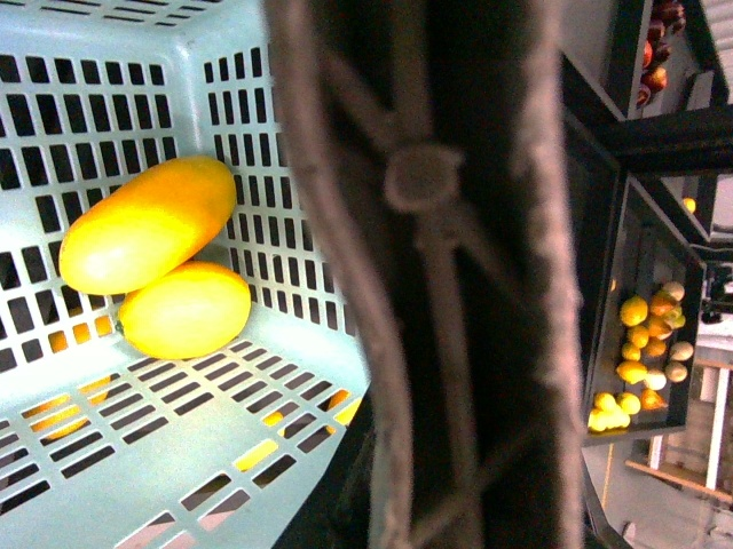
The lemon at (187, 309) sits 21.2 cm from the camera.
A string stretched from the mango at (147, 225) to the lemon at (187, 309) would measure 4.2 cm.
The camera's distance to the mango at (147, 225) comes out to 20.4 cm.
The direct distance between point (133, 349) and point (118, 26) works out to 15.1 cm.
